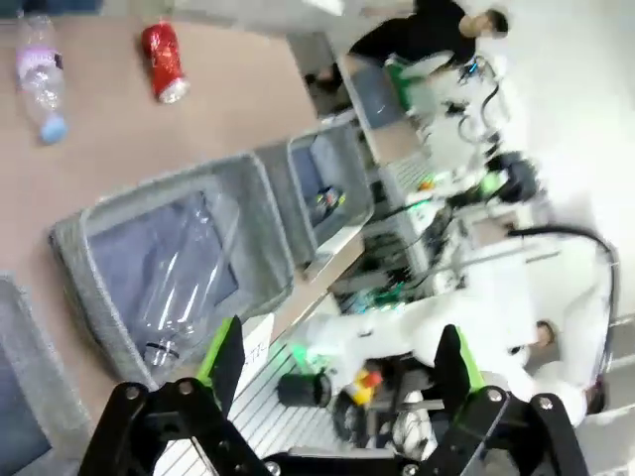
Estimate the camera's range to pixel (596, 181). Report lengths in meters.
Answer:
around 2.434 m
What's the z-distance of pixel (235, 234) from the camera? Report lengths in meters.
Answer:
around 0.539 m
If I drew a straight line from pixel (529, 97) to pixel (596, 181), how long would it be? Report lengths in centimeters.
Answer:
around 95.1 cm
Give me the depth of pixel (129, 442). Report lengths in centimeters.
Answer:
around 7.9 cm
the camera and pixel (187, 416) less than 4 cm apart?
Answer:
no
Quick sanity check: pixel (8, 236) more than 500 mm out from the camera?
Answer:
no
